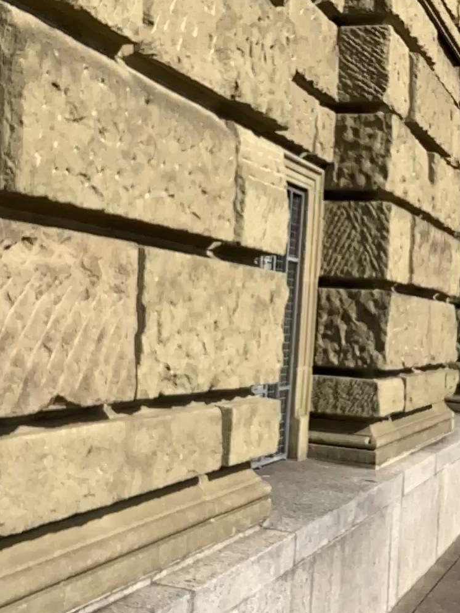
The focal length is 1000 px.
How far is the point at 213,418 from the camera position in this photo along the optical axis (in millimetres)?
3464

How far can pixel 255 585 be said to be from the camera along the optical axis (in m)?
3.47

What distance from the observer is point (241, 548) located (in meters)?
3.53

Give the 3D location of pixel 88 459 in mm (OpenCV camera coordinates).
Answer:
(-369, 400, 2660)

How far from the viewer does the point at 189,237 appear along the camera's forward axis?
10.5ft

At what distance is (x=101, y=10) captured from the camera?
2.68 m

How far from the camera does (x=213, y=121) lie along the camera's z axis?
3389 millimetres

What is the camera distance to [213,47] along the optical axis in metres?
3.34

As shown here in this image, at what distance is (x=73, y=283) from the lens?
2.55m

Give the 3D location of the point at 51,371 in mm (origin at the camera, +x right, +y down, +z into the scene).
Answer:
(-429, 156, 2450)

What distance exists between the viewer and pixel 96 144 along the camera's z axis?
104 inches
